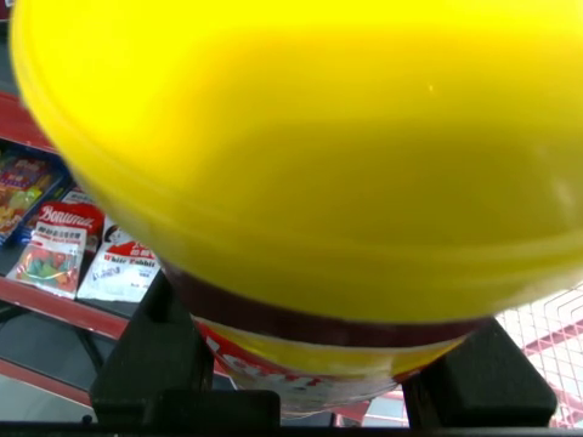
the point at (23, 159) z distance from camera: 784 millimetres.
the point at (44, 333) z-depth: 992 millimetres.
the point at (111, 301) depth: 657 millimetres.
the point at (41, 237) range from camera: 686 millimetres.
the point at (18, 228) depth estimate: 703 millimetres.
